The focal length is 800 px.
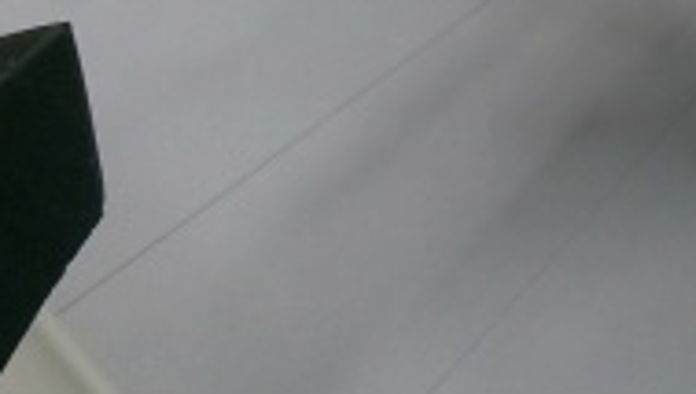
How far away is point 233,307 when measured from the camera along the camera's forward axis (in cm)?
24.8

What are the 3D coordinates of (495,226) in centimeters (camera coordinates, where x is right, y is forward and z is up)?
(5.1, 27.2, -1.0)

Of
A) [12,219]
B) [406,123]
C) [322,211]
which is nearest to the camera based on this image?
[12,219]

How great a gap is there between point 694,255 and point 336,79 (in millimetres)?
145

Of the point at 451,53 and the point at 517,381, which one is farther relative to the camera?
the point at 451,53

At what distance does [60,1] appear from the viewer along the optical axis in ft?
1.002

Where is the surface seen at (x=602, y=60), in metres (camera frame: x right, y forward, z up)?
(0.106, 0.320, 0.056)

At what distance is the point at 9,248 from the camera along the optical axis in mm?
78

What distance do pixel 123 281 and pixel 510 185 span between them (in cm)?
13.1

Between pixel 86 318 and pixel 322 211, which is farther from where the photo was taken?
pixel 322 211

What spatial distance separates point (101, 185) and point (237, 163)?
182 mm

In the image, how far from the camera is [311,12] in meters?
0.316

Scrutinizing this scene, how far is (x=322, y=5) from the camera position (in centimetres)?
31.9

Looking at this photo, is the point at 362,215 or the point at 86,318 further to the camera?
the point at 362,215

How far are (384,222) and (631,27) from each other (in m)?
0.152

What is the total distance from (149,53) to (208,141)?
0.045m

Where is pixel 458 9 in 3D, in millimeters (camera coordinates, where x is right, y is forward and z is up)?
(46, 327, 79)

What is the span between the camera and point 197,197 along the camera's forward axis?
0.876 ft

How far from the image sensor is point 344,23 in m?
0.315

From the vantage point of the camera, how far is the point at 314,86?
0.972 feet

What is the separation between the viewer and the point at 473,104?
300mm

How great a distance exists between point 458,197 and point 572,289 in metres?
0.050

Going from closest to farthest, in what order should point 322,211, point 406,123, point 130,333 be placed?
point 130,333 < point 322,211 < point 406,123
